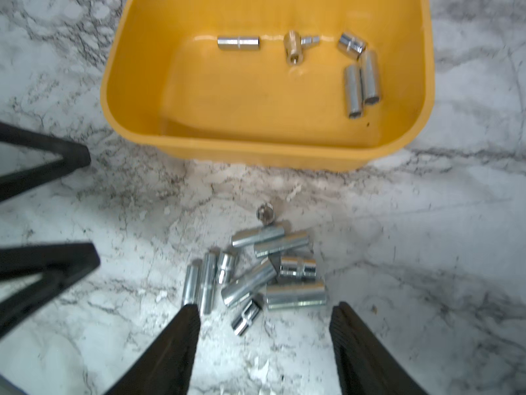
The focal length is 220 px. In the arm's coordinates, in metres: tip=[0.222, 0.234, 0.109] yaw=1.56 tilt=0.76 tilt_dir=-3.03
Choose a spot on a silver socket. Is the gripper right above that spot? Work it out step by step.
Silver socket: at (298, 239)
Where the gripper would land: (278, 292)
Offset right in the image ≈ 0.017 m
Offset up in the image ≈ 0.040 m
Image right, in the arm's axes = (cos(yaw), sin(yaw)) = (cos(1.56), sin(1.56)) = (0.011, 1.000)
Image up, in the arm's axes = (-sin(yaw), cos(yaw)) = (-1.000, 0.011)
Move = offset right × image right + offset up × image up = 0.017 × (0.011, 1.000) + 0.040 × (-1.000, 0.011) = (-0.040, 0.017) m
Goal = tip + move = (0.222, 0.234) + (-0.040, 0.017) = (0.182, 0.251) m
Length of the move = √((-0.040)² + 0.017²) = 0.043 m
Lined up (within 0.02 m)? 0.043 ≥ 0.02, so no
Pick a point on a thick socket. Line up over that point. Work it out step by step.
Thick socket: at (245, 285)
Where the gripper would land: (278, 292)
Offset right in the image ≈ -0.028 m
Offset up in the image ≈ 0.004 m
Image right, in the arm's axes = (cos(yaw), sin(yaw)) = (cos(1.56), sin(1.56)) = (0.011, 1.000)
Image up, in the arm's axes = (-sin(yaw), cos(yaw)) = (-1.000, 0.011)
Move = offset right × image right + offset up × image up = -0.028 × (0.011, 1.000) + 0.004 × (-1.000, 0.011) = (-0.004, -0.028) m
Goal = tip + move = (0.222, 0.234) + (-0.004, -0.028) = (0.218, 0.206) m
Length of the move = √((-0.004)² + (-0.028)²) = 0.028 m
Lined up already (within 0.02 m)? 0.028 ≥ 0.02, so no
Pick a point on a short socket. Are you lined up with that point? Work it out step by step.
Short socket: at (291, 39)
Where the gripper would land: (278, 292)
Offset right in the image ≈ 0.016 m
Offset up in the image ≈ 0.226 m
Image right, in the arm's axes = (cos(yaw), sin(yaw)) = (cos(1.56), sin(1.56)) = (0.011, 1.000)
Image up, in the arm's axes = (-sin(yaw), cos(yaw)) = (-1.000, 0.011)
Move = offset right × image right + offset up × image up = 0.016 × (0.011, 1.000) + 0.226 × (-1.000, 0.011) = (-0.226, 0.018) m
Goal = tip + move = (0.222, 0.234) + (-0.226, 0.018) = (-0.004, 0.252) m
Length of the move = √((-0.226)² + 0.018²) = 0.227 m
Lined up (within 0.02 m)? 0.227 ≥ 0.02, so no
